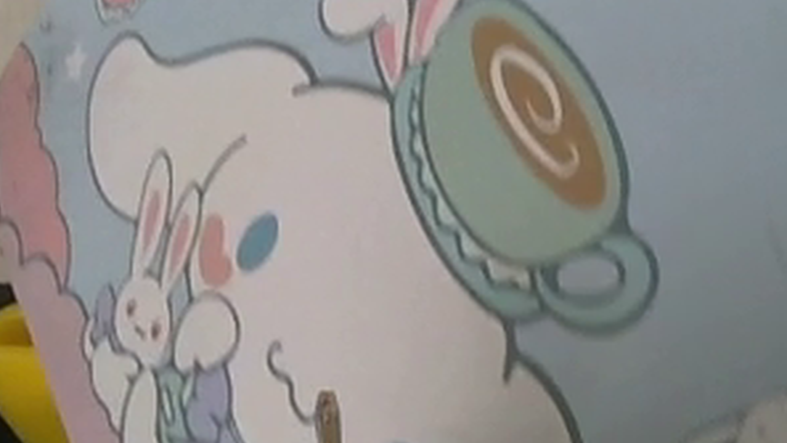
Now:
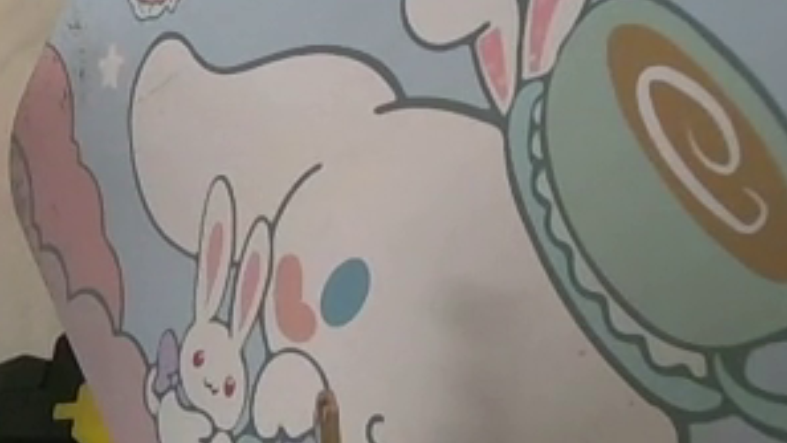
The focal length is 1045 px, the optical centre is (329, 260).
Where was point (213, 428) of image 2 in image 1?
moved
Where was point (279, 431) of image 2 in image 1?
moved
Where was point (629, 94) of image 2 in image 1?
moved
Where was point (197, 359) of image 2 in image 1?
moved
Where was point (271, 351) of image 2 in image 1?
moved
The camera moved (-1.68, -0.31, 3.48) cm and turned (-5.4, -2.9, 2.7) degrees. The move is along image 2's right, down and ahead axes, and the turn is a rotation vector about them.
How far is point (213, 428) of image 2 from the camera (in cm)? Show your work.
Same point in image 1: it moved, so can't triangulate
Depth ≈ 12.6 cm
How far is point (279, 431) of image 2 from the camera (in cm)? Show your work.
Same point in image 1: it moved, so can't triangulate
Depth ≈ 11.5 cm
